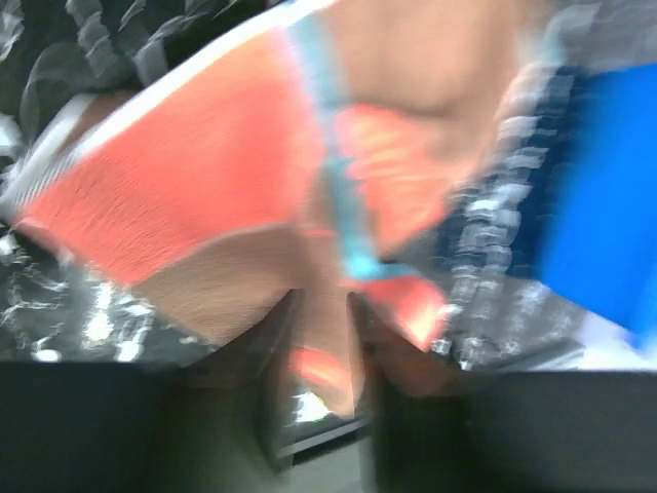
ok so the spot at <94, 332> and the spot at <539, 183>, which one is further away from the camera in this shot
spot at <539, 183>
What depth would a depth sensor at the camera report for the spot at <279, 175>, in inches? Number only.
7.5
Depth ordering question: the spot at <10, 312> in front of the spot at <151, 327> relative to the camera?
Yes.
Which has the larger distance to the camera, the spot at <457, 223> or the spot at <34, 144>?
spot at <457, 223>
